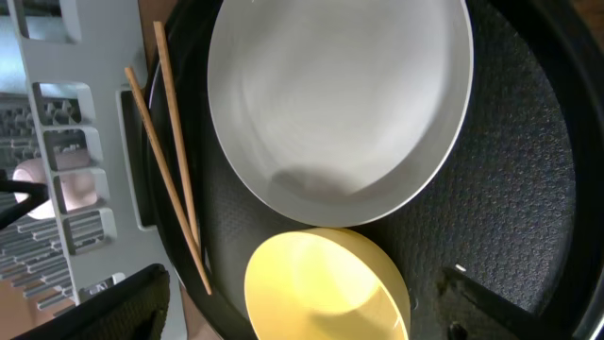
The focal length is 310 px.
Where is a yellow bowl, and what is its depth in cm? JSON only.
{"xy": [326, 288], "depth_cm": 23.9}
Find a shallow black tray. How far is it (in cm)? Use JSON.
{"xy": [504, 218], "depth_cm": 16.6}
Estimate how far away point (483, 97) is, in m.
0.16
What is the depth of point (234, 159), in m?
0.25
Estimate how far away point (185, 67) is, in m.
0.28
